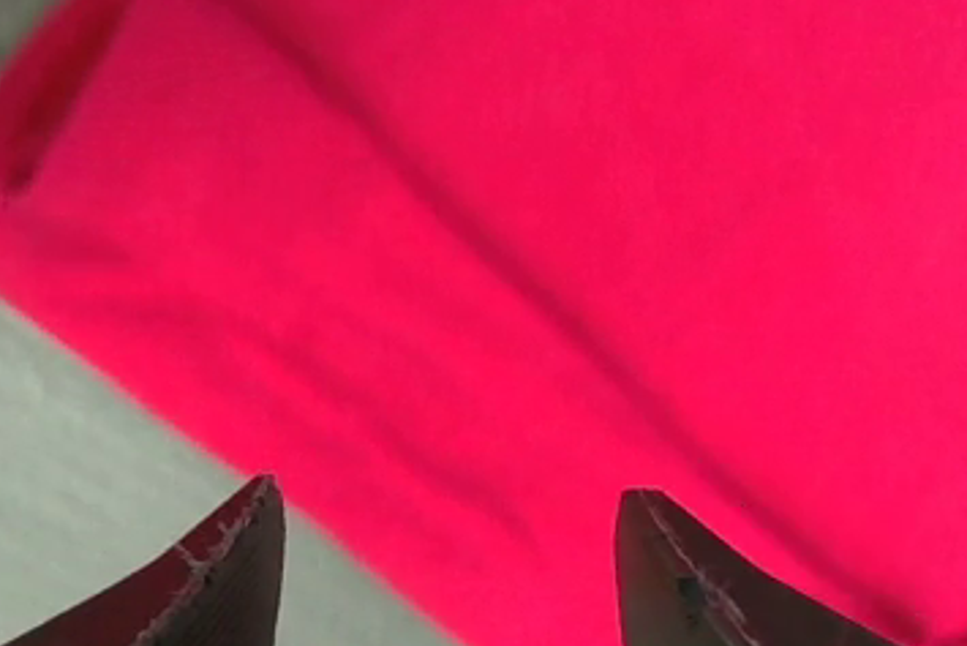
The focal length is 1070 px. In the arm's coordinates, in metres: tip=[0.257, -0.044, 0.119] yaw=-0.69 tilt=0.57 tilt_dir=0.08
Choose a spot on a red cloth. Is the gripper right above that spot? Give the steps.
Red cloth: at (742, 118)
Spot straight below the gripper: (259, 256)
Offset right in the image ~ 0.127 m
Offset up in the image ~ 0.018 m
Image right, in the arm's axes = (cos(yaw), sin(yaw)) = (cos(-0.69), sin(-0.69)) = (0.771, -0.637)
Image up, in the arm's axes = (-sin(yaw), cos(yaw)) = (0.637, 0.771)
Move = offset right * image right + offset up * image up = 0.127 * (0.771, -0.637) + 0.018 * (0.637, 0.771) = (0.109, -0.067) m
New position = tip + move = (0.257, -0.044) + (0.109, -0.067) = (0.366, -0.111) m
Distance to move = sqrt(0.109**2 + (-0.067)**2) = 0.128 m
Lined up (within 0.02 m)? 0.128 >= 0.02, so no
